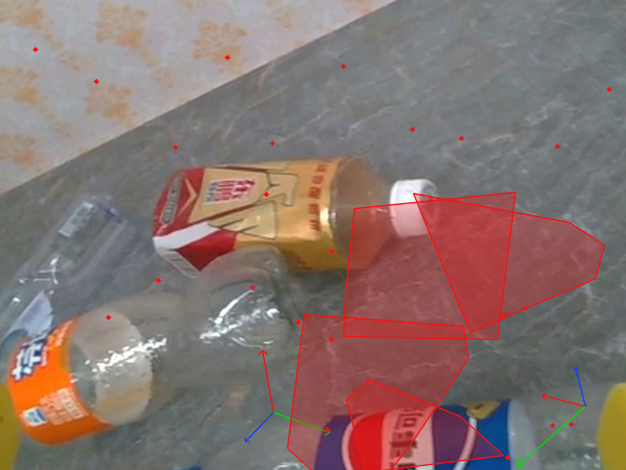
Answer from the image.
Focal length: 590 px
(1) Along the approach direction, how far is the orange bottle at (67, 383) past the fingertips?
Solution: Approximately 173 mm
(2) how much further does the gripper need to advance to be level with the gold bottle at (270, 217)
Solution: Approximately 223 mm
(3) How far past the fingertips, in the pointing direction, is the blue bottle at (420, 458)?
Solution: Approximately 78 mm
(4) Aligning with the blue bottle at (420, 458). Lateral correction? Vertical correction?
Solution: Right: 41 mm; down: 105 mm
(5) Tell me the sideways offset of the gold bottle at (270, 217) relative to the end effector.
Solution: Left: 20 mm
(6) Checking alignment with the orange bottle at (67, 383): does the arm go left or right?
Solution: Left
